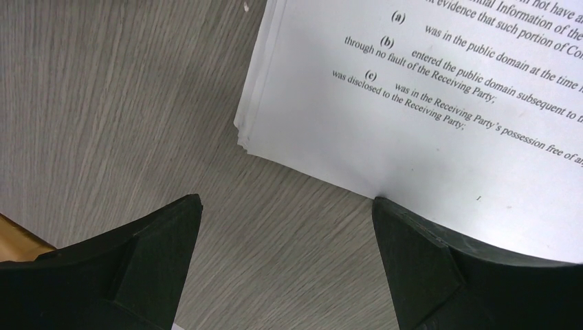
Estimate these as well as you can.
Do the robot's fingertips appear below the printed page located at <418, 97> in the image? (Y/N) Y
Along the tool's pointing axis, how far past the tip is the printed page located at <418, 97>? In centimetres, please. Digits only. 1.7
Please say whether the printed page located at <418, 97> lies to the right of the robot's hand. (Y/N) Y
